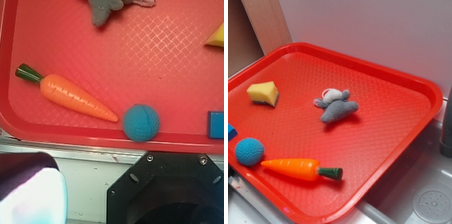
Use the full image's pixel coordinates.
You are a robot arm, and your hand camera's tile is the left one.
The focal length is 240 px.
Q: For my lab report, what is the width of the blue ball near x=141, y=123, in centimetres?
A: Best guess: 4.0 centimetres.
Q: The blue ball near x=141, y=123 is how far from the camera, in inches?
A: It's about 9.9 inches away.
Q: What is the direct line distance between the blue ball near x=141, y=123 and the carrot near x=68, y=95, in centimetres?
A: My estimate is 8.9 centimetres.
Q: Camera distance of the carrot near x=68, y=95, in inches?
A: The carrot near x=68, y=95 sits about 10.5 inches away.
